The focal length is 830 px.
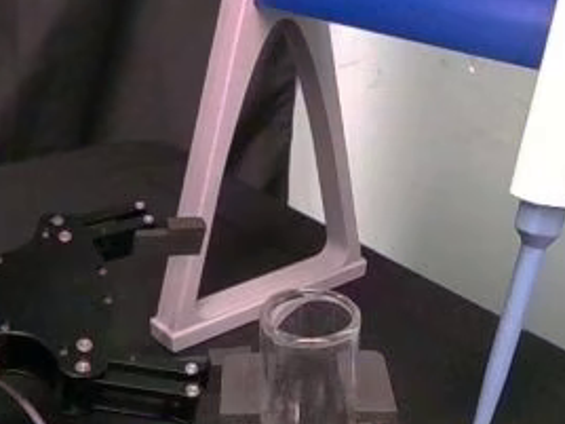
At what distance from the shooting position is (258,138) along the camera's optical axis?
3.250 feet

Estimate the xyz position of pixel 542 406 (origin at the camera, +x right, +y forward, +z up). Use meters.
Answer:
(0.146, 0.491, -0.108)

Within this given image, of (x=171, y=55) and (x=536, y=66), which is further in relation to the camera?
(x=171, y=55)

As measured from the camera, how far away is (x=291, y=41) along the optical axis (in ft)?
1.67

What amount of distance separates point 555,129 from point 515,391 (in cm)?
24.3

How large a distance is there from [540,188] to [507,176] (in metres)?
0.64

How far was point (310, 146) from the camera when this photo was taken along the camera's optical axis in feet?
3.47

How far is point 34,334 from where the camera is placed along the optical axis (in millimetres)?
325

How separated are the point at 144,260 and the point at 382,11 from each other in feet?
0.99

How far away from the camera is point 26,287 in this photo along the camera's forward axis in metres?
0.34

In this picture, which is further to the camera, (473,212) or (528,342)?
(473,212)

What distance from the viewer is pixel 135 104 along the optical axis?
34.39 inches

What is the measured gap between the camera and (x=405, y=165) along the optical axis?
1045mm

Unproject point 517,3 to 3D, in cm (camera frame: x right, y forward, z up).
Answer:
(9.8, 34.4, 8.7)

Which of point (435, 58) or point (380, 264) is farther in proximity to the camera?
point (435, 58)

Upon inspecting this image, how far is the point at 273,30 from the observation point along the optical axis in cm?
49.2

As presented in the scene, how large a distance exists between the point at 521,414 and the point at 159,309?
221 mm
